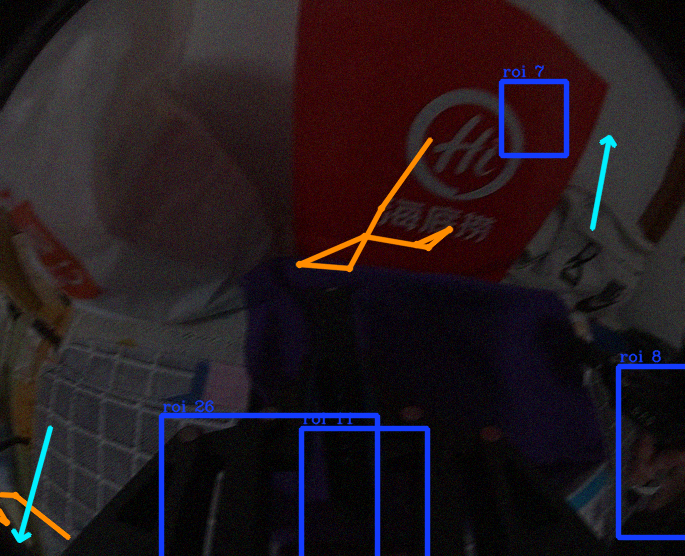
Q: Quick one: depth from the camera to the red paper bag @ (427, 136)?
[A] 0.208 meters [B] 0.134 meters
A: [B]
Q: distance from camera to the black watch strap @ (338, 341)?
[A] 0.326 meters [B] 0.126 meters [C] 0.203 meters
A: [B]
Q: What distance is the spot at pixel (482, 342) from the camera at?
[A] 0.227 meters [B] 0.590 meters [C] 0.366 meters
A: [A]
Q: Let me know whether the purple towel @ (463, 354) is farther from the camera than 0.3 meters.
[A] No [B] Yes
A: [A]
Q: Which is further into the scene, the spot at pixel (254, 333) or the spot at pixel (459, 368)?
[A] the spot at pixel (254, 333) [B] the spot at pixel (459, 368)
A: [B]
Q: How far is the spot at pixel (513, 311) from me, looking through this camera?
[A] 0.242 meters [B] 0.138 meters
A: [A]
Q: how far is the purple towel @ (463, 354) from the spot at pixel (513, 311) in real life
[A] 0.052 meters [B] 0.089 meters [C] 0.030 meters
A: [B]
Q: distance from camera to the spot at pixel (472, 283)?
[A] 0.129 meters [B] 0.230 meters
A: [B]
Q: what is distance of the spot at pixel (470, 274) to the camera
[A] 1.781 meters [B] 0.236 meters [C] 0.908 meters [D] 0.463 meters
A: [B]
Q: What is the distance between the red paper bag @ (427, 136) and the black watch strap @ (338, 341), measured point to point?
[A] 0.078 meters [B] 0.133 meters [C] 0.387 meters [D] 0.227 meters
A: [B]
